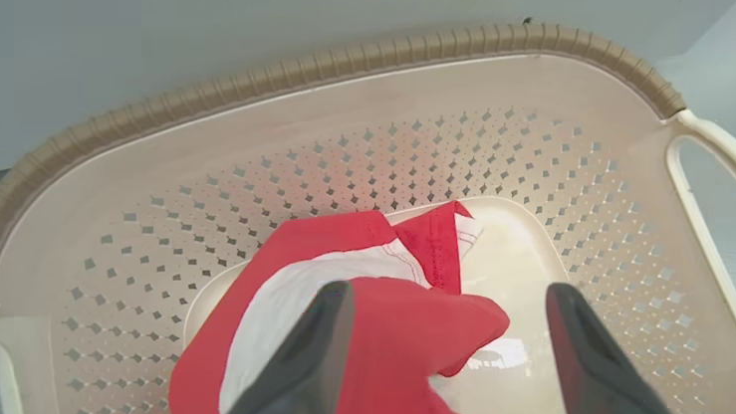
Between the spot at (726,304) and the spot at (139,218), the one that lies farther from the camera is the spot at (139,218).
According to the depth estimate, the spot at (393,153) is 244 millimetres from the camera.
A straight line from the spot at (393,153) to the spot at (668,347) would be 163 millimetres long.
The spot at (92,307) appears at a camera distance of 221 millimetres.
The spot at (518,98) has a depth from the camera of 213 millimetres.
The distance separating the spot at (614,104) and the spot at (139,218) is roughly 204 millimetres.
